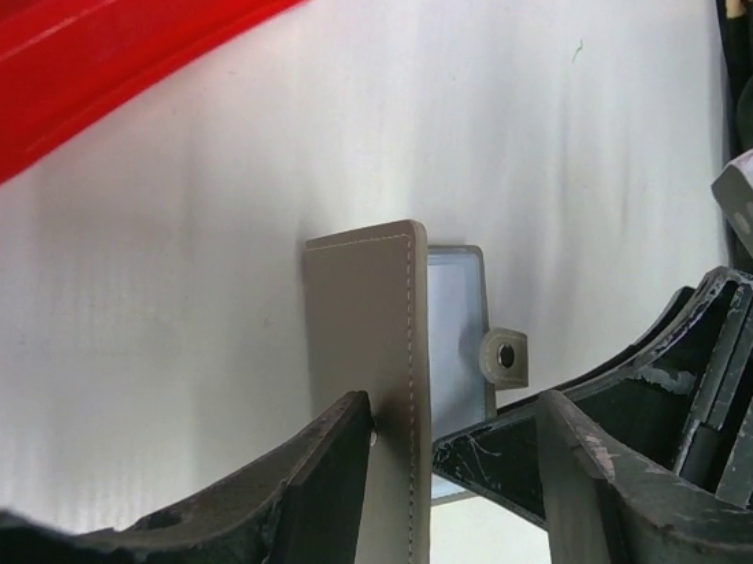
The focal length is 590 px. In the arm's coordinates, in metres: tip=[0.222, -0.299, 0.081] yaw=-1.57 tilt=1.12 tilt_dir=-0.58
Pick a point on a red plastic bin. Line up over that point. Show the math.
Red plastic bin: at (0, 74)
Spot straight below the gripper: (290, 383)
Offset right in the picture ≈ -0.085 m
Offset up in the picture ≈ 0.065 m
Picture right, in the arm's axes = (cos(yaw), sin(yaw)) = (cos(-1.57), sin(-1.57)) = (0.001, -1.000)
Picture up, in the arm's axes = (-sin(yaw), cos(yaw)) = (1.000, 0.001)
Move = offset right · picture right + offset up · picture up = -0.085 · (0.001, -1.000) + 0.065 · (1.000, 0.001) = (0.065, 0.085) m
New position = tip + move = (0.222, -0.299) + (0.065, 0.085) = (0.287, -0.214) m
Distance to move = √(0.065² + 0.085²) = 0.107 m
Lined up before the move (within 0.02 m)? 0.107 ≥ 0.02, so no
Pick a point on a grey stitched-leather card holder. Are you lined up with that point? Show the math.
Grey stitched-leather card holder: at (363, 266)
Spot straight below the gripper: (290, 383)
Offset right in the picture ≈ -0.008 m (measured parallel to the ground, though from here the point appears right of the landing spot)
Offset up in the picture ≈ 0.035 m
Picture right, in the arm's axes = (cos(yaw), sin(yaw)) = (cos(-1.57), sin(-1.57)) = (0.001, -1.000)
Picture up, in the arm's axes = (-sin(yaw), cos(yaw)) = (1.000, 0.001)
Move = offset right · picture right + offset up · picture up = -0.008 · (0.001, -1.000) + 0.035 · (1.000, 0.001) = (0.035, 0.008) m
New position = tip + move = (0.222, -0.299) + (0.035, 0.008) = (0.257, -0.291) m
Distance to move = √(0.035² + 0.008²) = 0.036 m
Lined up (within 0.02 m)? 0.036 ≥ 0.02, so no
